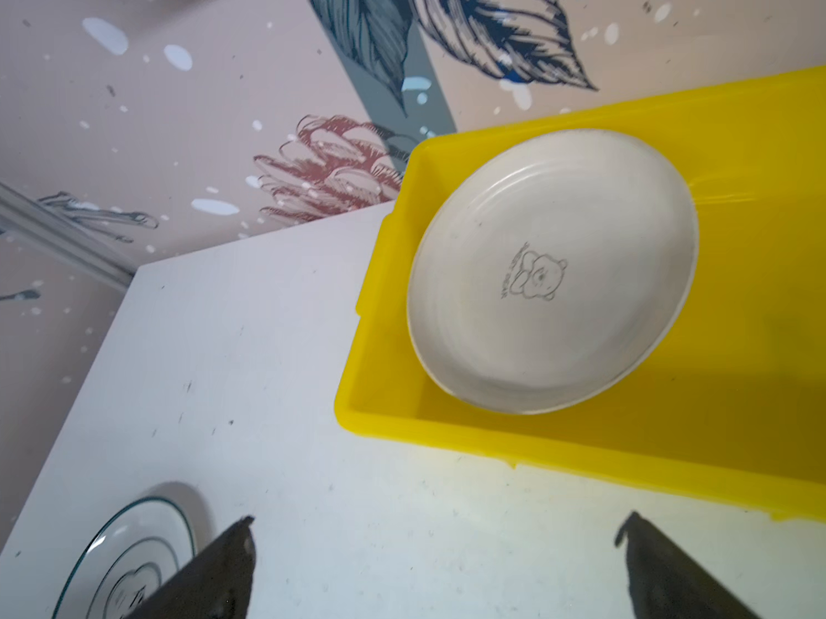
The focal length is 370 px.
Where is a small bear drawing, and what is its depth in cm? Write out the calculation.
Pixel: (550, 269)
Edges: (530, 297), (546, 254)
Apparent size = √((546 - 530)² + (297 - 254)²) = 46 px
Real size ≈ 3.2 cm
Distance = focal length × real size / apparent size = 370 × 3.2 / 46 = 25.7 cm
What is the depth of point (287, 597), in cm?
30.6
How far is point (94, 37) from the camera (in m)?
0.35
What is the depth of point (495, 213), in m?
0.30
